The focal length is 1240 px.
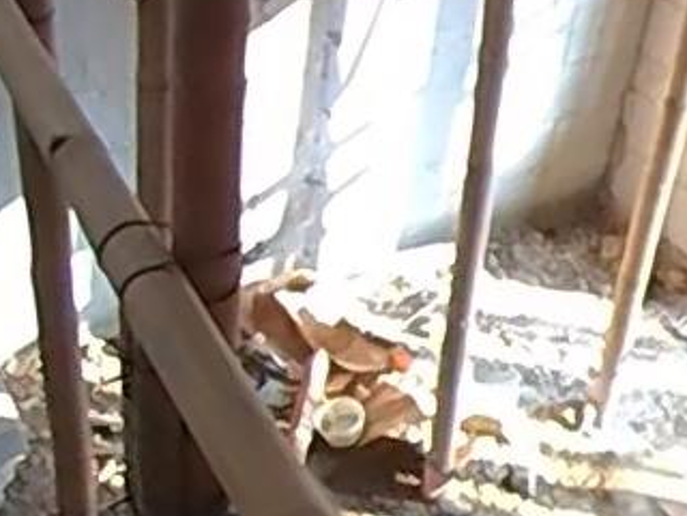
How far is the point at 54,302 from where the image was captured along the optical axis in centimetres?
161.6

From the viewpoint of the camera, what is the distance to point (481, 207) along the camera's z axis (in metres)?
2.914

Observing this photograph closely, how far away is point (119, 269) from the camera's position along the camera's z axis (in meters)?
1.030

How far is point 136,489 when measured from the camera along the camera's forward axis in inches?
45.83

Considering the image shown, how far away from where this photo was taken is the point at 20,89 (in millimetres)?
1322

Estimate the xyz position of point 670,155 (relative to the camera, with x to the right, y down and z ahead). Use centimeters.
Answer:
(75.0, -23.4, 287.7)

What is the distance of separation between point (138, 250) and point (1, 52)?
45.6 centimetres

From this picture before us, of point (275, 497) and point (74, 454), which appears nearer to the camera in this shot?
point (275, 497)

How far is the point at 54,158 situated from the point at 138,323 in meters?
0.198

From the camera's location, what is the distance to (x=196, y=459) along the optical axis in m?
1.162

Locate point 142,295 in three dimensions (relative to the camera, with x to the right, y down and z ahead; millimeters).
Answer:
(-167, 31, 1021)

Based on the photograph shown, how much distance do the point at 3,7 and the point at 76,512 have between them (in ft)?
3.135

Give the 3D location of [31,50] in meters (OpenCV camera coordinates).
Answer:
(-0.344, -0.228, 1.344)

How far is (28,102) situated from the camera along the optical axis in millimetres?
1308

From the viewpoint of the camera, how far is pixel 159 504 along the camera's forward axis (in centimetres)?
117.5

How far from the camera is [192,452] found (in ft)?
3.801

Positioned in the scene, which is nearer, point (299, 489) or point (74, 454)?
point (299, 489)

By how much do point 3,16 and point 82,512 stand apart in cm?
95.2

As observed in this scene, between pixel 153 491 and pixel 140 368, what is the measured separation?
0.150 meters

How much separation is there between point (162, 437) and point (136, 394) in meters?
0.063
